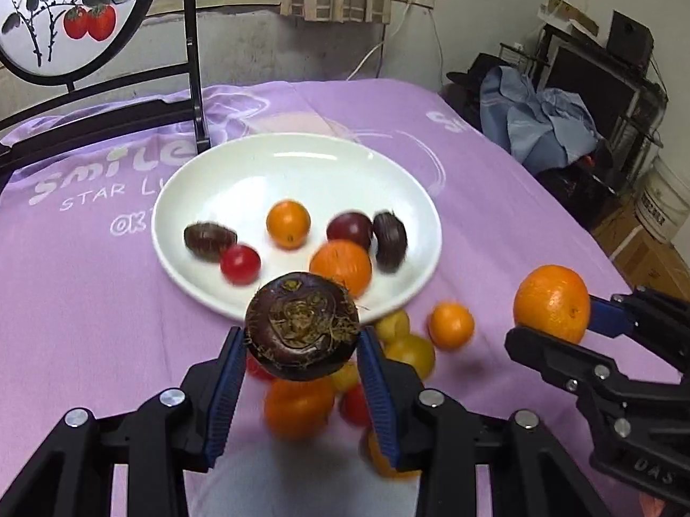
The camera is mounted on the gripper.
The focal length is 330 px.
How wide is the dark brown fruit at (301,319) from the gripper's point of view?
0.039 meters
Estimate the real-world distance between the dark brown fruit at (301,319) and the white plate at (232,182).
0.259 meters
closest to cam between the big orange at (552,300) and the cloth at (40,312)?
The big orange
